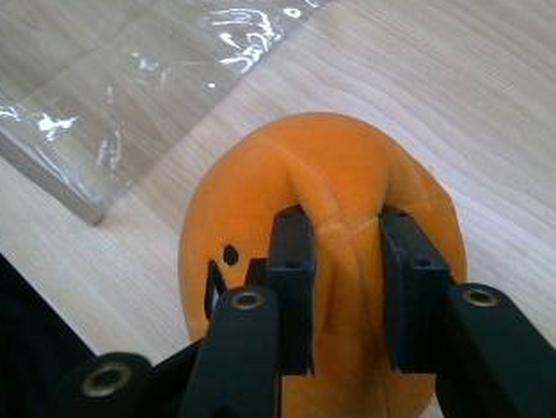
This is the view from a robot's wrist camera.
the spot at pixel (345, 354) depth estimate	8.9 centimeters
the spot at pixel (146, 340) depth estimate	23.2 centimeters
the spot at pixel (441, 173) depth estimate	24.7 centimeters
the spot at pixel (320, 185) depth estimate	9.3 centimeters
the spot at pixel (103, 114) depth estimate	28.1 centimeters
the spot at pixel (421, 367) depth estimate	7.6 centimeters
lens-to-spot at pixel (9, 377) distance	24.4 centimeters
